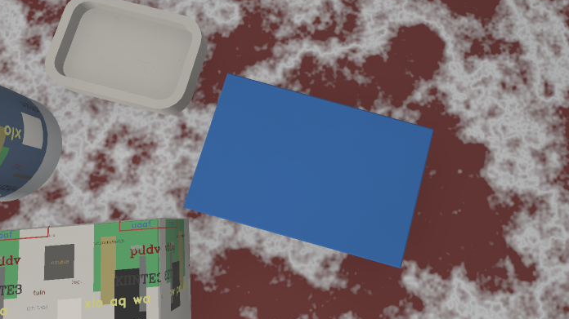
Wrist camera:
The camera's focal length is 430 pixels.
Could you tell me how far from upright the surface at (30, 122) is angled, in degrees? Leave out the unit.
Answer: 0
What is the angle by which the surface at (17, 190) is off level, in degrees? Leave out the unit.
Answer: 89
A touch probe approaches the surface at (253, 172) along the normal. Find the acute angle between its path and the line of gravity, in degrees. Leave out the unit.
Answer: 0
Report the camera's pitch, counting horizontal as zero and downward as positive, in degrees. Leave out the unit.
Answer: 81
